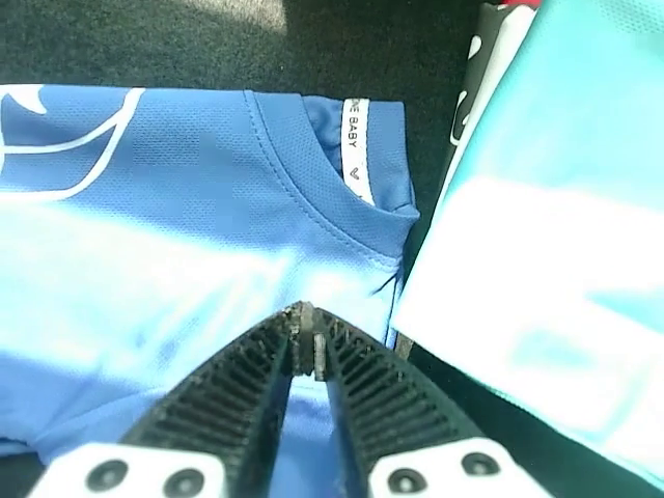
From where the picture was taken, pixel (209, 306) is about 20.1 centimeters away.
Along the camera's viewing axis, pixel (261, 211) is 20.2 centimeters out.
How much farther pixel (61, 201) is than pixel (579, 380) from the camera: 6.2 centimeters.
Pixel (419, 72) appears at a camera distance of 23.1 centimeters.
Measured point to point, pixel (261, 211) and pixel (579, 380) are 13.2 centimeters apart.
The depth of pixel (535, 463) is 21.8 centimeters.
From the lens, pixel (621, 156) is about 15.5 centimeters away.
